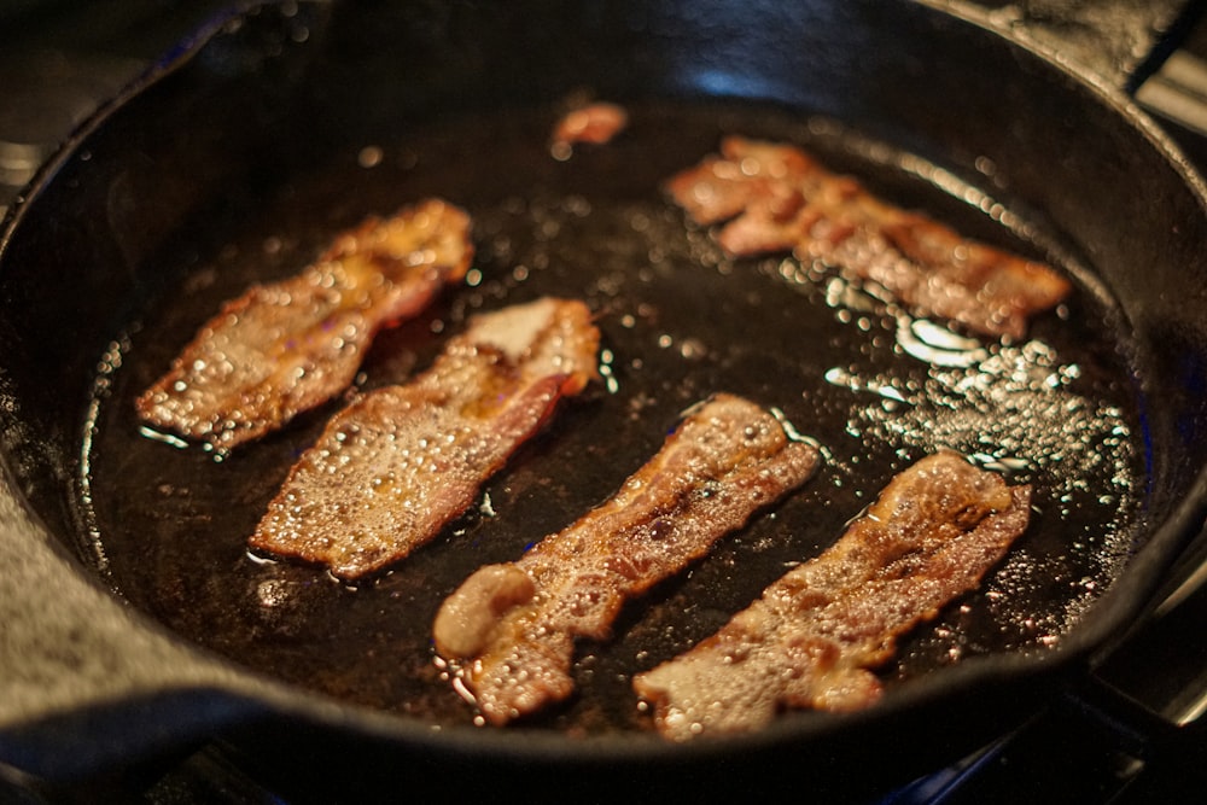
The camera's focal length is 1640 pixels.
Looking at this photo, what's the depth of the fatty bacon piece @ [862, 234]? 43.8 centimetres.
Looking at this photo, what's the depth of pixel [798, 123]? 48.5 centimetres.
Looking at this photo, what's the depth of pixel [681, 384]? 40.4 centimetres.
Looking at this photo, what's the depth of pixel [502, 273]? 43.5 centimetres.
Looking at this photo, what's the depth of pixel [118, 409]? 39.8 centimetres.
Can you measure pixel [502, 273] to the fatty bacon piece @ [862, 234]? 9.6 centimetres.
